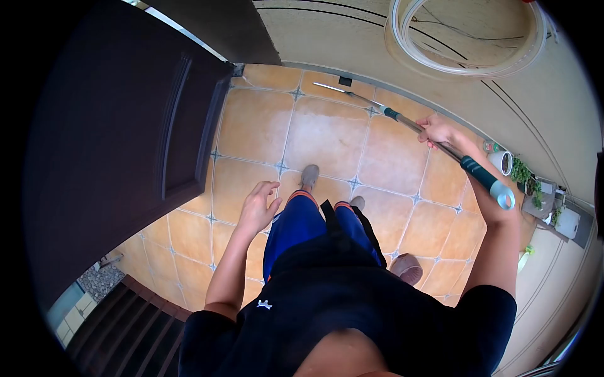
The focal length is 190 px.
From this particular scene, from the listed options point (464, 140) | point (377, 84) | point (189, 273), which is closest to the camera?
point (464, 140)

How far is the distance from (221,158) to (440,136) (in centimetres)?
131.1

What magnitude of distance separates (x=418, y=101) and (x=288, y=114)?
2.917ft

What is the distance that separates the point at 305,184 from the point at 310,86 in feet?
2.11

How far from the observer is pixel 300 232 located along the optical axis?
0.48 metres

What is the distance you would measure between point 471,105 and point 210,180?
181.9 cm

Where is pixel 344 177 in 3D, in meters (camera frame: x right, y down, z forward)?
(0.191, -0.116, 1.260)

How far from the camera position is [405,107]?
1100mm

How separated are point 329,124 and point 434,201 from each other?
97.9cm

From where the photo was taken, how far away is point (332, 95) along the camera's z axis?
1.10m

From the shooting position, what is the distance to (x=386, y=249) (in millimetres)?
1408

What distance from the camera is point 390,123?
1.14 m

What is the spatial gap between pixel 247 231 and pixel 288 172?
3.024 ft

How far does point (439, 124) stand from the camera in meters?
0.33

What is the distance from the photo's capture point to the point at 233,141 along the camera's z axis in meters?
1.21

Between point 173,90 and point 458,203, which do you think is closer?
point 173,90

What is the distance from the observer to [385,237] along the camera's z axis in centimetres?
135.6

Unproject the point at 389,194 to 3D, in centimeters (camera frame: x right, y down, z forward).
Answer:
(51.9, -0.4, 128.8)

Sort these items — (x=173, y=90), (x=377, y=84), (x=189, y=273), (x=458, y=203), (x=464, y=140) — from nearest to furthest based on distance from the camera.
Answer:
(x=464, y=140) < (x=173, y=90) < (x=377, y=84) < (x=458, y=203) < (x=189, y=273)

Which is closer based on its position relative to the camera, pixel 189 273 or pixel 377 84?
pixel 377 84

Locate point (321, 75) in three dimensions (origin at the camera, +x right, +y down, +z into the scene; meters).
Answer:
(0.036, -0.776, 1.066)

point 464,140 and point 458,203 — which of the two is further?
point 458,203

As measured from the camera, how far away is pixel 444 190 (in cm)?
126.6
